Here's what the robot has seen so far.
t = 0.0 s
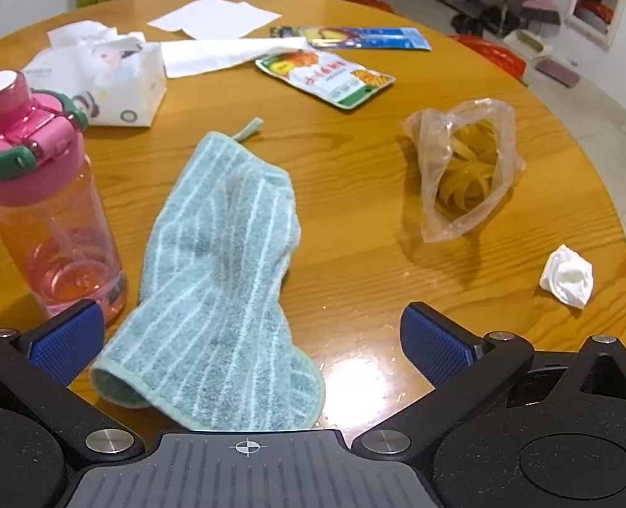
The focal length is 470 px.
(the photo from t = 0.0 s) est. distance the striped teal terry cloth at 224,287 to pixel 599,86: 277.7 centimeters.
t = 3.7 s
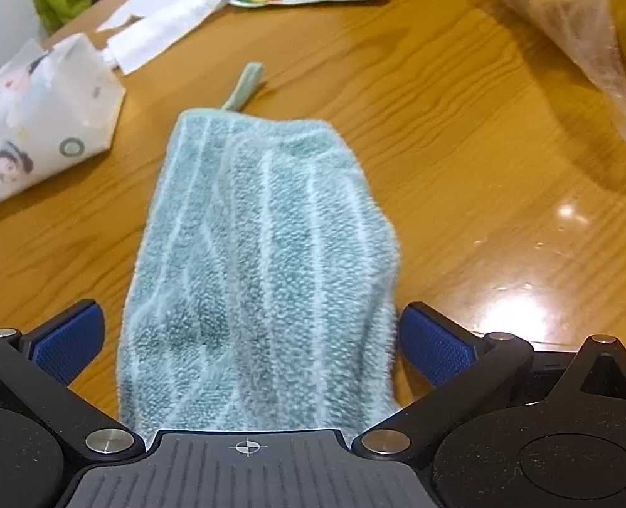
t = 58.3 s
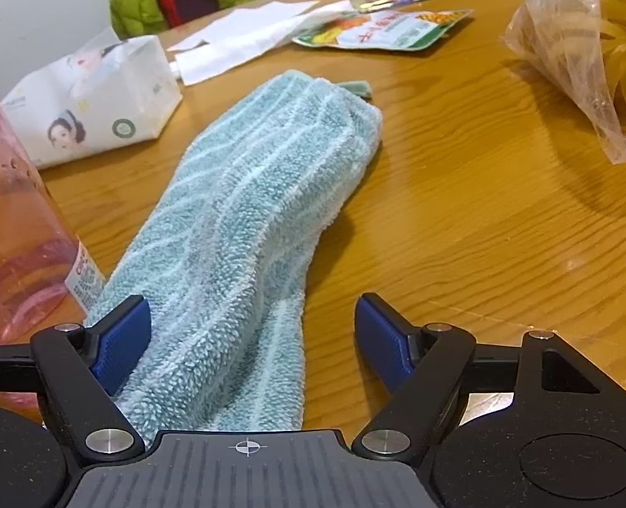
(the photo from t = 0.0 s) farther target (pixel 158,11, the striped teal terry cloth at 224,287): Pixel 158,11.
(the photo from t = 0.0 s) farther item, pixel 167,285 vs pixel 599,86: Pixel 599,86.
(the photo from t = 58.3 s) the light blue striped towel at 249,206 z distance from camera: 14.9 centimeters.
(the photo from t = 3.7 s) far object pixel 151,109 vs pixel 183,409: Pixel 151,109.
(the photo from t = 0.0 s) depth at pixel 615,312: 36.9 centimeters.
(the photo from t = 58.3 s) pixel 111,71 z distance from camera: 31.2 centimeters.
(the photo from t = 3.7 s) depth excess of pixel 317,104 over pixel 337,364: 14.3 centimeters.
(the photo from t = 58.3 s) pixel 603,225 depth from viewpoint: 17.4 centimeters.
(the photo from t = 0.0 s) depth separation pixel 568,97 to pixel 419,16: 48.8 centimeters.
